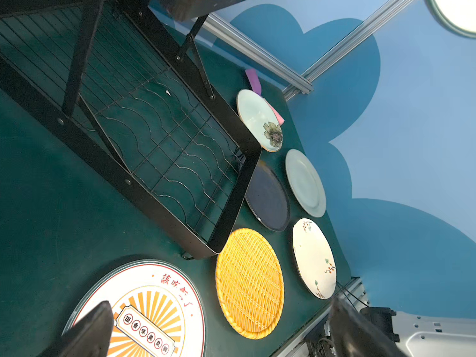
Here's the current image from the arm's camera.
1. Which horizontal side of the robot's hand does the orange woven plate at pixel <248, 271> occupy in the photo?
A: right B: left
A
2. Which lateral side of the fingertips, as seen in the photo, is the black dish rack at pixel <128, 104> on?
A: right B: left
B
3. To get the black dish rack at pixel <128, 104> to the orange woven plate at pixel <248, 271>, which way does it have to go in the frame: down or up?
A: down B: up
A
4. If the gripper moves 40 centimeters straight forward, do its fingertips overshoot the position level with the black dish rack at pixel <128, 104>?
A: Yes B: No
A
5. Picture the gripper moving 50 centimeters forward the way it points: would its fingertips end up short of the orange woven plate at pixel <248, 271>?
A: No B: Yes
A
